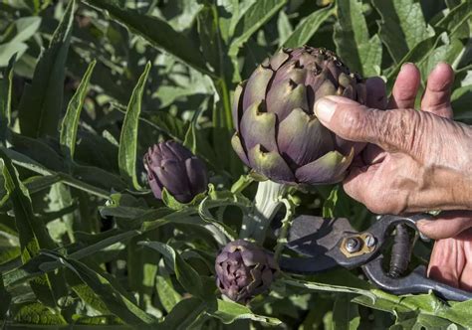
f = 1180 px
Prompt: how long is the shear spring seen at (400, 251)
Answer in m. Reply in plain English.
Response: The estimated length of the shear spring seen at (400, 251) is 0.035 m.

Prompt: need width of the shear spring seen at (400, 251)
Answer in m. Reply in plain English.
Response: In reality, the shear spring seen at (400, 251) is 0.013 m wide.

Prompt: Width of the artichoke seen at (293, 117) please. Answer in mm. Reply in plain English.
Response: The width across the artichoke seen at (293, 117) works out to 83 mm.

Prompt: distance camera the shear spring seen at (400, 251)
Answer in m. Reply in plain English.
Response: The shear spring seen at (400, 251) has a depth from the camera of 0.776 m.

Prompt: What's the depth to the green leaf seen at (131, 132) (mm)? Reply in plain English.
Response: The estimated depth of the green leaf seen at (131, 132) from the camera is 794 mm.

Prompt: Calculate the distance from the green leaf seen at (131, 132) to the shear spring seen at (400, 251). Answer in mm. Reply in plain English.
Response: The green leaf seen at (131, 132) and the shear spring seen at (400, 251) sit about 197 mm from each other.

